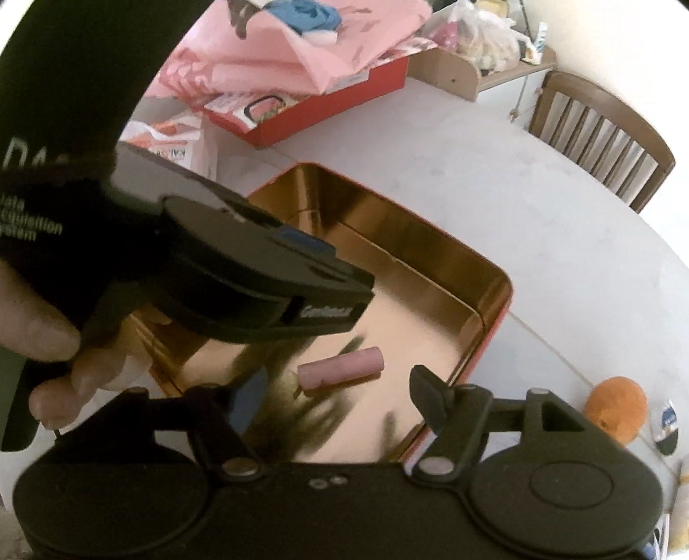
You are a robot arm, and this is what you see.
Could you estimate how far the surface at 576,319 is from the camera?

0.240 meters

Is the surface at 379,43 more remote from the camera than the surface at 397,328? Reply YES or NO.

YES

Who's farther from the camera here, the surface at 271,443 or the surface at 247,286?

the surface at 271,443

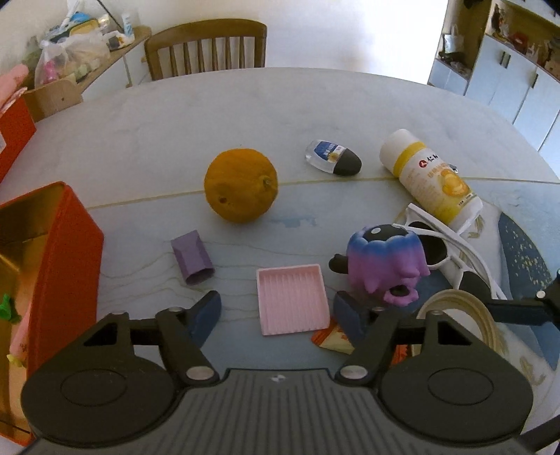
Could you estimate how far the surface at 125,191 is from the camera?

0.221 meters

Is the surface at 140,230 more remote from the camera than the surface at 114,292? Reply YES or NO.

YES

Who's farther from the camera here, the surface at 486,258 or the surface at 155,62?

the surface at 155,62

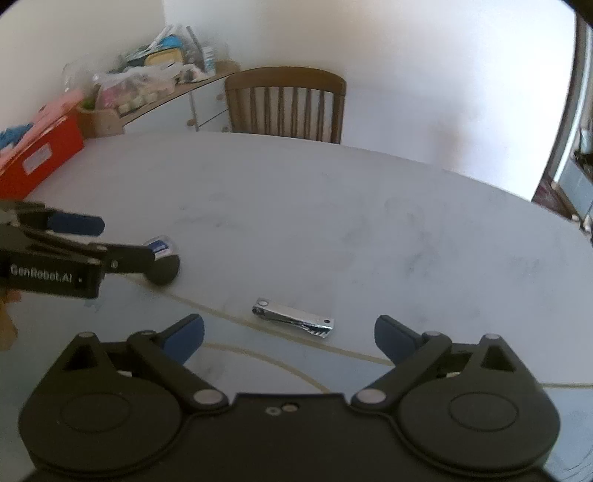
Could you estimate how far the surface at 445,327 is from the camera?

0.177 meters

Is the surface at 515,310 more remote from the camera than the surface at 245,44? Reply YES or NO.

NO

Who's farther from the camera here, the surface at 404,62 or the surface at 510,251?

the surface at 404,62

